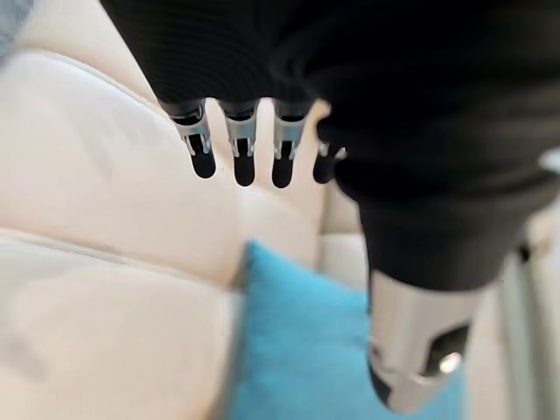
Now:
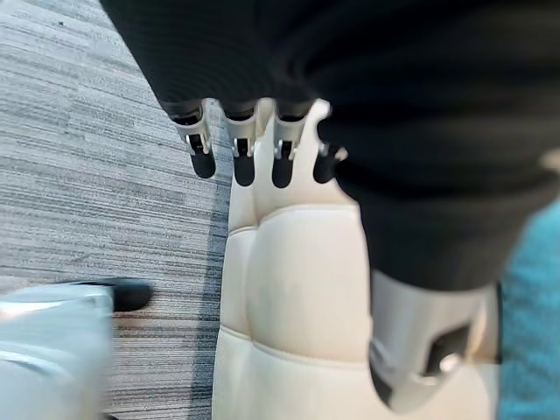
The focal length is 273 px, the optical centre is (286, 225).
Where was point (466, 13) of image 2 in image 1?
on the gripper
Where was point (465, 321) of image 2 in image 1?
on the gripper
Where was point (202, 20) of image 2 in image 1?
on the gripper
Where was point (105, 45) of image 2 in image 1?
out of view
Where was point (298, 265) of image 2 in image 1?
out of view
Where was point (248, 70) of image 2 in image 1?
on the gripper
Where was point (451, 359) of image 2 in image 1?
on the gripper
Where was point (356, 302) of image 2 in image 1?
out of view
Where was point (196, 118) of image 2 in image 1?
on the gripper
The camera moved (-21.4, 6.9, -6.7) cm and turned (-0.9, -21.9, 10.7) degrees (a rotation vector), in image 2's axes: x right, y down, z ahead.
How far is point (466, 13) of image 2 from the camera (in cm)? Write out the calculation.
In image 1: it moves with the camera, so can't triangulate
Depth by eye ≈ 4.2 cm
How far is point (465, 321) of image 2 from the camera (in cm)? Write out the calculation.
In image 1: it moves with the camera, so can't triangulate
Depth by eye ≈ 6.3 cm
